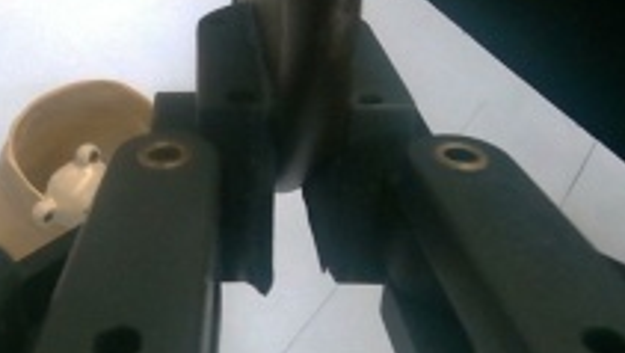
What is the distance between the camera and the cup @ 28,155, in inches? 10.7
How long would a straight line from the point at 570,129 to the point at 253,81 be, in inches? 20.9
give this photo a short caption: gripper's view beside a round container
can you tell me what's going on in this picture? a dark robot gripper is seen up close over a pale surface with thin lines, with a round tan container to the left that has a whitish knobbly thing at it.
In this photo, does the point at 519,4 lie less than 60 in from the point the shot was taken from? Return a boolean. True
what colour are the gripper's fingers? dark grey or black
